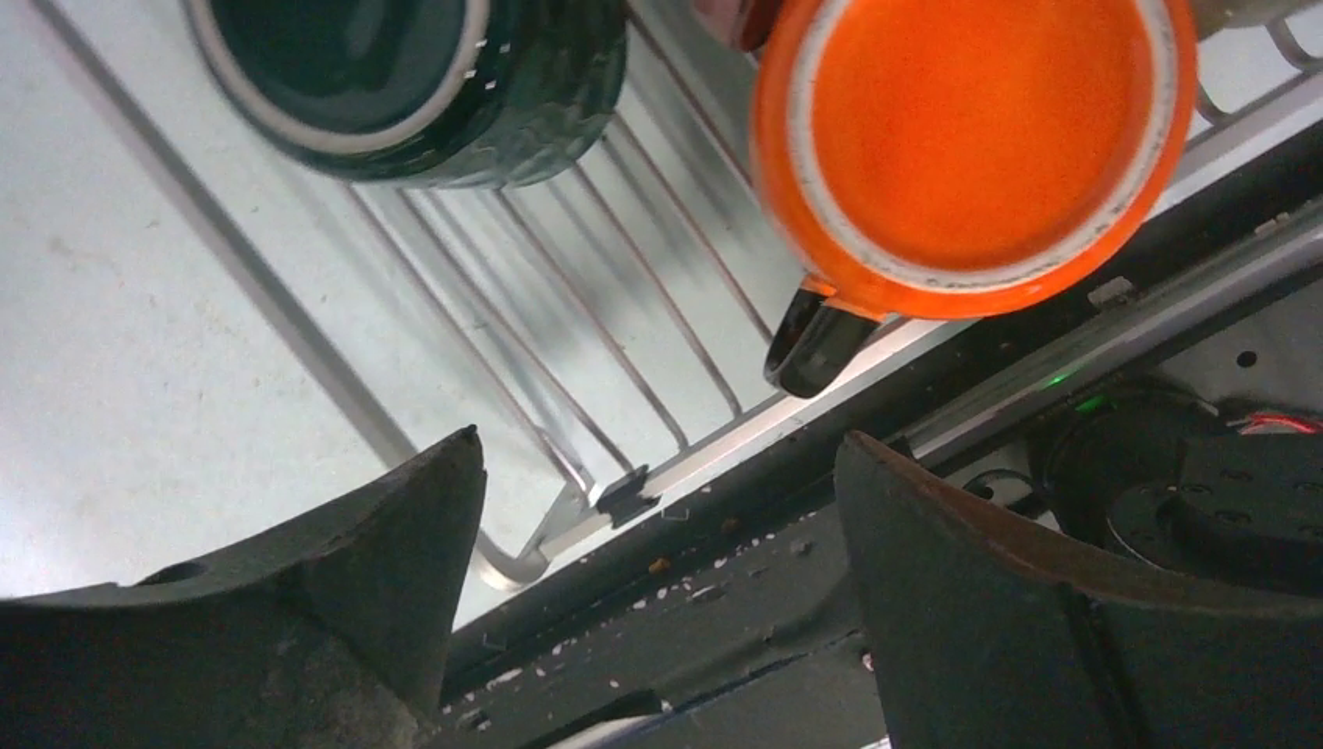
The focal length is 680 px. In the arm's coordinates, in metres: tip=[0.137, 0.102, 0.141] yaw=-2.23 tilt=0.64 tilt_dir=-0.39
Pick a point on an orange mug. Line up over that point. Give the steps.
Orange mug: pixel (971, 124)
Spot straight below the gripper: (726, 325)
Offset right in the picture ≈ 0.059 m
Offset up in the picture ≈ 0.069 m
Picture right, in the arm's axes = (cos(yaw), sin(yaw)) = (cos(-2.23), sin(-2.23)) = (-0.612, -0.790)
Picture up, in the arm's axes = (-sin(yaw), cos(yaw)) = (0.790, -0.612)
Move = offset right * picture right + offset up * picture up = 0.059 * (-0.612, -0.790) + 0.069 * (0.790, -0.612) = (0.018, -0.089) m
Goal = tip + move = (0.137, 0.102) + (0.018, -0.089) = (0.155, 0.013) m
Length of the move = sqrt(0.018^2 + (-0.089)^2) = 0.091 m
Lined up to begin with (within 0.02 m)? 0.091 >= 0.02, so no
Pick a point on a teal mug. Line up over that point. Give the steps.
Teal mug: pixel (425, 92)
Spot straight below the gripper: (726, 325)
Offset right in the picture ≈ -0.051 m
Offset up in the picture ≈ 0.076 m
Picture right, in the arm's axes = (cos(yaw), sin(yaw)) = (cos(-2.23), sin(-2.23)) = (-0.612, -0.790)
Picture up, in the arm's axes = (-sin(yaw), cos(yaw)) = (0.790, -0.612)
Move = offset right * picture right + offset up * picture up = -0.051 * (-0.612, -0.790) + 0.076 * (0.790, -0.612) = (0.091, -0.006) m
Goal = tip + move = (0.137, 0.102) + (0.091, -0.006) = (0.228, 0.096) m
Length of the move = sqrt(0.091^2 + (-0.006)^2) = 0.091 m
Lined up to begin with (within 0.02 m)? 0.091 >= 0.02, so no
